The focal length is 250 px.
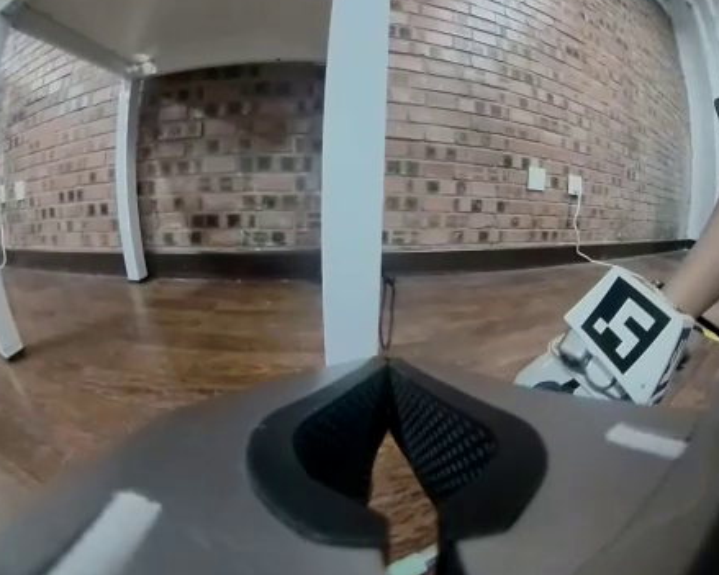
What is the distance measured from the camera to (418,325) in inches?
21.99

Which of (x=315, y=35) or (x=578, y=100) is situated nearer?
(x=315, y=35)

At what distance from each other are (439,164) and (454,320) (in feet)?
1.728

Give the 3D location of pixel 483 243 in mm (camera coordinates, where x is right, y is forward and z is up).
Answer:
(475, 859, 158)

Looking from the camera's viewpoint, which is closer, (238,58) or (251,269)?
(238,58)

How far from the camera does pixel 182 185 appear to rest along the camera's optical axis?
68.2 centimetres

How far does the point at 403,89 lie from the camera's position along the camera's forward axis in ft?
2.073

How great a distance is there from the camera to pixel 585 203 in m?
0.851

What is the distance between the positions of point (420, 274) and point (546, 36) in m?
1.221

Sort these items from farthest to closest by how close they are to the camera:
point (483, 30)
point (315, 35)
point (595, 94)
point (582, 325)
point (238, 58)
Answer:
point (595, 94) > point (483, 30) > point (238, 58) > point (315, 35) > point (582, 325)

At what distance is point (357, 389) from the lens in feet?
0.303

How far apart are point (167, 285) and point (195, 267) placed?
110 millimetres

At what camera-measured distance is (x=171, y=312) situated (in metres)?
0.573

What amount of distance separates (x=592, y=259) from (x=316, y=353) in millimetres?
1384

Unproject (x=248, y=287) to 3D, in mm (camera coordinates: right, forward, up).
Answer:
(-348, 754, -7)

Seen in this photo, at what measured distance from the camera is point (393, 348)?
0.484 metres

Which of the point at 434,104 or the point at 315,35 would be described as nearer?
the point at 315,35

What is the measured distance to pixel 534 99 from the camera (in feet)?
2.163

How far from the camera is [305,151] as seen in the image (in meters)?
0.684

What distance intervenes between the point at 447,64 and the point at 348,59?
2.596 ft

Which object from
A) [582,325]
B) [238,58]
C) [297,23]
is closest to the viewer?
[582,325]

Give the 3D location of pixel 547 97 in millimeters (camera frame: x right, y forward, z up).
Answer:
(786, 657, 764)

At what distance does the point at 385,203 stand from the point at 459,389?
759mm
